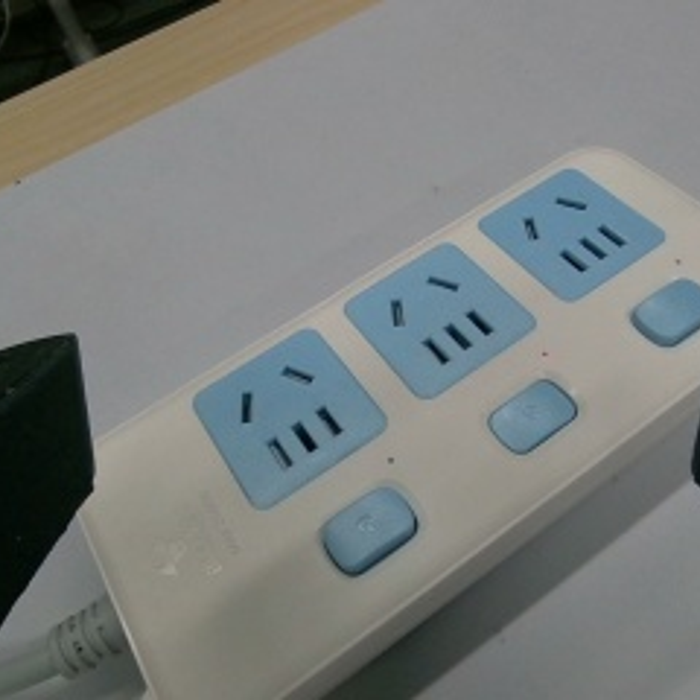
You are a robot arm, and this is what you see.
Operator: From the camera's view, to reach the power strip, which way must the blue button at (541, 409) travel horizontally?
Robot: left
Operator: Is the small blue switch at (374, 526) found to the left or right of the blue button in this wrist-cam image?
Robot: left
Operator: Using the blue button as the anchor, which vertical direction in the image is the small blue switch? Answer up or down.
Robot: down
